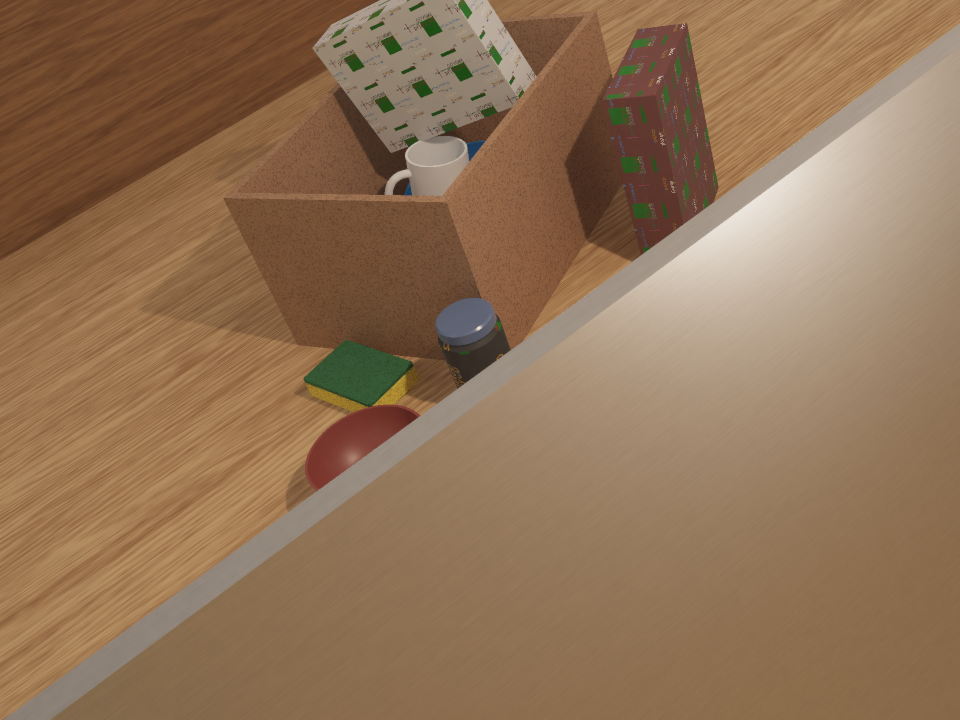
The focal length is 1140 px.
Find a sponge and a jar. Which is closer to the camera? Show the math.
Sponge: pixel (361, 377), depth ≈ 128.0 cm
Jar: pixel (470, 338), depth ≈ 115.9 cm
Comparison: 115.9 < 128.0
Closer: jar
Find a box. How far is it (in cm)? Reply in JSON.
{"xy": [660, 133], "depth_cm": 120.1}
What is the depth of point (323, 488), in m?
0.598
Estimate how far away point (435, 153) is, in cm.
142.4
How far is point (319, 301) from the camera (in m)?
1.337
